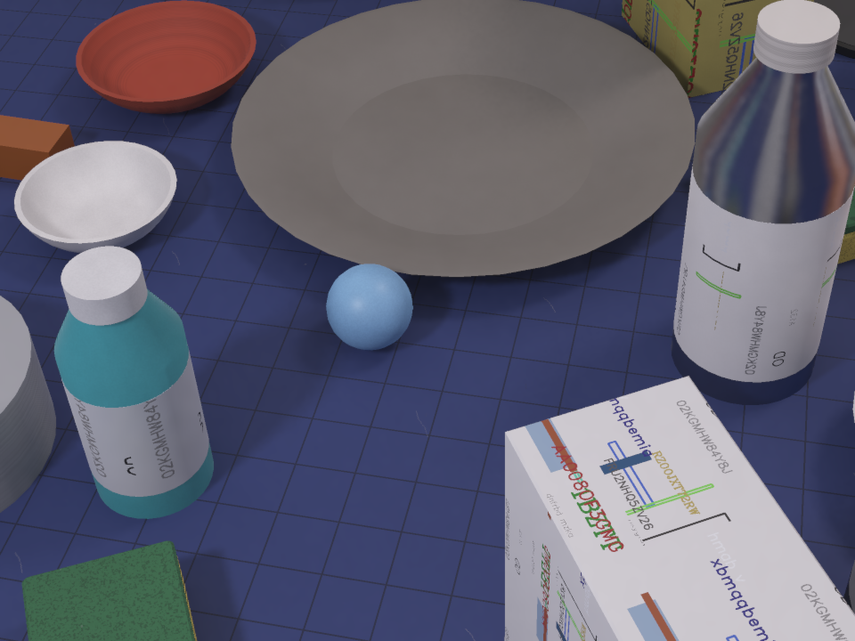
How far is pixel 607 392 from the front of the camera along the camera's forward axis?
0.634 meters

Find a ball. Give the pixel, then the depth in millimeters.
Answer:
(369, 306), 631 millimeters

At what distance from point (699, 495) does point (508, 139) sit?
401 millimetres

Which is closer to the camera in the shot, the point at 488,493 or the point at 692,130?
the point at 488,493

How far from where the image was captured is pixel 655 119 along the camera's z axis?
75.1 centimetres

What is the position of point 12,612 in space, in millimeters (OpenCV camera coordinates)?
(-165, 116, 562)

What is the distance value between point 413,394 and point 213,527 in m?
0.110

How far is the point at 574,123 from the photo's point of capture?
77.2cm

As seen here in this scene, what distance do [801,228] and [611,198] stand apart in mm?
170

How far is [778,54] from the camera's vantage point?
0.521m

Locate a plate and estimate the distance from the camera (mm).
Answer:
[463, 136], 767 mm

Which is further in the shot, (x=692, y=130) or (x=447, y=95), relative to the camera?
(x=447, y=95)

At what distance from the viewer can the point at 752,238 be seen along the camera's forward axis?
0.560 metres

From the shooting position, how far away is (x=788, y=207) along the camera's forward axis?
1.791 ft

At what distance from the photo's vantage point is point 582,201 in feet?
2.361

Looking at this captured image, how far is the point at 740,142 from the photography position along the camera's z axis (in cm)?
54.2

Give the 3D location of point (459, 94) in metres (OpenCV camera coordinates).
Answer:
(0.018, -0.127, 0.795)

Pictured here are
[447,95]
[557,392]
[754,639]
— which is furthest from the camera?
[447,95]

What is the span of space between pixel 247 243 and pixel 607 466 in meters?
0.356
